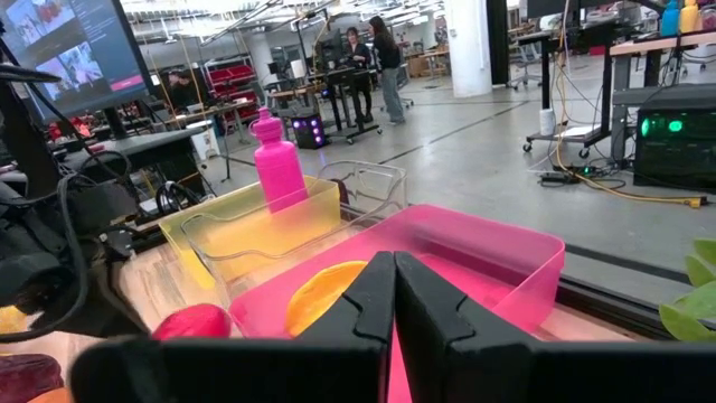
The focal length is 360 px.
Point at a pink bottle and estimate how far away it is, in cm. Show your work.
Position in the image: (276, 156)
Opposite edges: (255, 163), (296, 152)
Size in the image = √((296 − 255)² + (163 − 152)²) = 42 px
Real size ≈ 7.0 cm
Distance from the camera = focal length × real size / size in the image = 360 × 7.0 / 42 = 60.0 cm
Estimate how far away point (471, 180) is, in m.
3.030
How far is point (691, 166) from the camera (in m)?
2.184
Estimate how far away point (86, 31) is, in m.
0.916
